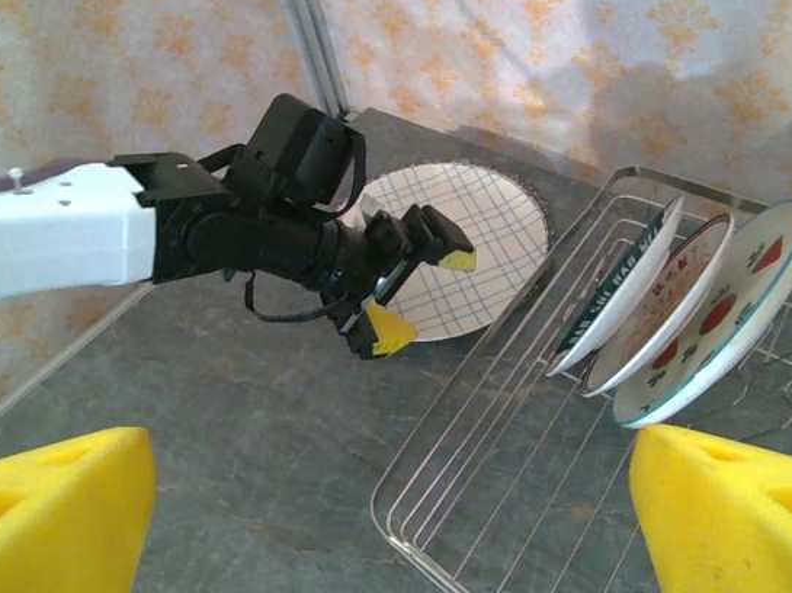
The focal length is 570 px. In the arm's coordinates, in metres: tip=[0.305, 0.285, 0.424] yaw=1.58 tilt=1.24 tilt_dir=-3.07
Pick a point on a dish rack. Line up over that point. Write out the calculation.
Dish rack: pixel (503, 494)
Spot straight below the gripper: below the picture
Error right in the picture ≈ 0.017 m
Error up in the picture ≈ 0.139 m
Picture right, in the arm's axes = (cos(yaw), sin(yaw)) = (cos(1.58), sin(1.58)) = (-0.009, 1.000)
Picture up, in the arm's axes = (-sin(yaw), cos(yaw)) = (-1.000, -0.009)
Move = error right * picture right + error up * picture up = 0.017 * (-0.009, 1.000) + 0.139 * (-1.000, -0.009) = (-0.139, 0.016) m
Goal = tip + move = (0.305, 0.285) + (-0.139, 0.016) = (0.166, 0.301) m
Length of the move = sqrt((-0.139)^2 + 0.016^2) = 0.140 m
Already lined up (within 0.02 m)? 0.140 >= 0.02, so no
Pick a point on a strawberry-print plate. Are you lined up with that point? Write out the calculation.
Strawberry-print plate: pixel (768, 255)
Spot straight below the gripper: below the picture
Error right in the picture ≈ 0.233 m
Error up in the picture ≈ 0.244 m
Picture right, in the arm's axes = (cos(yaw), sin(yaw)) = (cos(1.58), sin(1.58)) = (-0.009, 1.000)
Picture up, in the arm's axes = (-sin(yaw), cos(yaw)) = (-1.000, -0.009)
Move = error right * picture right + error up * picture up = 0.233 * (-0.009, 1.000) + 0.244 * (-1.000, -0.009) = (-0.246, 0.231) m
Goal = tip + move = (0.305, 0.285) + (-0.246, 0.231) = (0.059, 0.516) m
Length of the move = sqrt((-0.246)^2 + 0.231^2) = 0.337 m
Lined up (within 0.02 m)? 0.337 >= 0.02, so no
